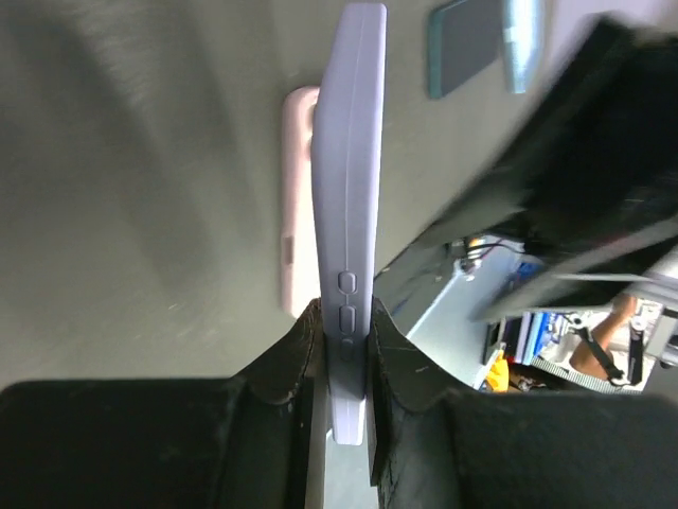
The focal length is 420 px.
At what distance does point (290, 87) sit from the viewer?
0.231m

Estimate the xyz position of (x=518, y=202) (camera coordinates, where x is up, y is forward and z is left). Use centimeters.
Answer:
(2.7, 21.3, -9.0)

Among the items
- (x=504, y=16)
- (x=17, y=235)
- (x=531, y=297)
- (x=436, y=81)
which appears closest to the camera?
(x=17, y=235)

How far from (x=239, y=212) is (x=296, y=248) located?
4.7 cm

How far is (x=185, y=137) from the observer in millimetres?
189

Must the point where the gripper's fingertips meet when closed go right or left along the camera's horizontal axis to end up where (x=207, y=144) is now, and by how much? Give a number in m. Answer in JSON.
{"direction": "left", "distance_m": 0.067}

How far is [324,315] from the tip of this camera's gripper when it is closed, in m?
0.053

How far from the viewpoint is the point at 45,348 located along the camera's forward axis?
0.166 m

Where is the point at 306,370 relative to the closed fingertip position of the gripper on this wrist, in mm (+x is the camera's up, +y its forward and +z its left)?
(-4, -65, 9)

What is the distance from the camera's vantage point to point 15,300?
153 mm

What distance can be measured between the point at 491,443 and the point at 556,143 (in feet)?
0.621

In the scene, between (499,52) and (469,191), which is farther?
(499,52)

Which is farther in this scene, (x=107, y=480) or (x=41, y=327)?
(x=41, y=327)

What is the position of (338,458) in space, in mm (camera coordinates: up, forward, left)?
(-211, 427, 6)

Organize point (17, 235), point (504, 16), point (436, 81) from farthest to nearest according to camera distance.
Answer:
point (504, 16)
point (436, 81)
point (17, 235)

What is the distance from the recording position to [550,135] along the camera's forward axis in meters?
0.181

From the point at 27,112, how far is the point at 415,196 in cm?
31.9

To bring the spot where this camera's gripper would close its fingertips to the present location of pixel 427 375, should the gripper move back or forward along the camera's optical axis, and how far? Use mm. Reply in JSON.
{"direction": "back", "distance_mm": 70}

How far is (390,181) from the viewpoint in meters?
0.354

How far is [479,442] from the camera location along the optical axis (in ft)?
0.102

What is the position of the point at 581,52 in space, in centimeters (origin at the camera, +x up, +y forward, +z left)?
(8.6, 17.3, -10.0)

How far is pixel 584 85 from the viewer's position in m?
0.172

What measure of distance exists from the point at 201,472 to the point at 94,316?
17.8 centimetres

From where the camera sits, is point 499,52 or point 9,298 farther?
point 499,52

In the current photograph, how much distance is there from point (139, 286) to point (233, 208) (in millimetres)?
62

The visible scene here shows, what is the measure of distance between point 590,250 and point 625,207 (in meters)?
0.022

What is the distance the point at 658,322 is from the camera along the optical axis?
911 mm
